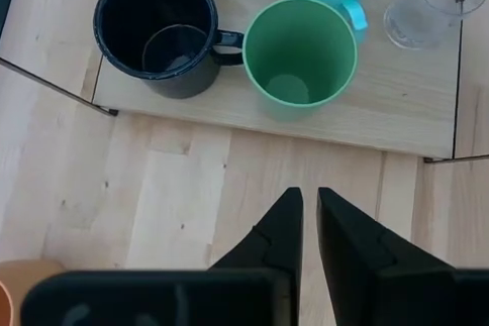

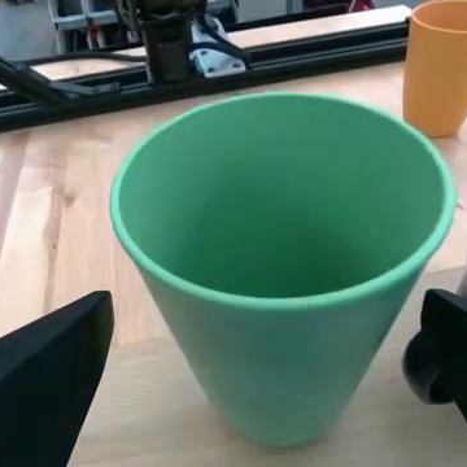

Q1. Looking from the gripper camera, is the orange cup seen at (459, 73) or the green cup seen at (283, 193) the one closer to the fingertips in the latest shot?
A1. the green cup

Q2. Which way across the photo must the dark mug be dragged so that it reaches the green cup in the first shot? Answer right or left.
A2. right

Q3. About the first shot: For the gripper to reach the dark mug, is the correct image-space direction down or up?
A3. up

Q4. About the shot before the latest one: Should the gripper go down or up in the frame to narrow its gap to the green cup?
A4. up

